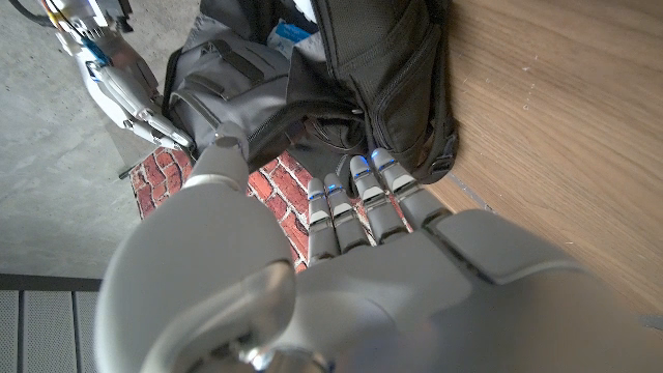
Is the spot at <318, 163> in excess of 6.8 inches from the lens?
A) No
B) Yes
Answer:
B
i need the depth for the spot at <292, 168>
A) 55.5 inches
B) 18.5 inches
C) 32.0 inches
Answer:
C
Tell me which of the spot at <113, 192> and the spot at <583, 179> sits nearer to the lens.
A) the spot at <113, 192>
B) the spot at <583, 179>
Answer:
B
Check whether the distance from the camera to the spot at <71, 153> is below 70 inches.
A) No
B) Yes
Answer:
B
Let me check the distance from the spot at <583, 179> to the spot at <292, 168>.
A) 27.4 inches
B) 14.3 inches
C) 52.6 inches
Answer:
A
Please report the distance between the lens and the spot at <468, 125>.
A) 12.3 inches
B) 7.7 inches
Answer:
A
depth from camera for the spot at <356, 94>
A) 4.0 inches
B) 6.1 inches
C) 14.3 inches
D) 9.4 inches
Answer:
D
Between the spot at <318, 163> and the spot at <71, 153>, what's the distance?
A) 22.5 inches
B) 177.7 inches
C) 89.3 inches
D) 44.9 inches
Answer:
D
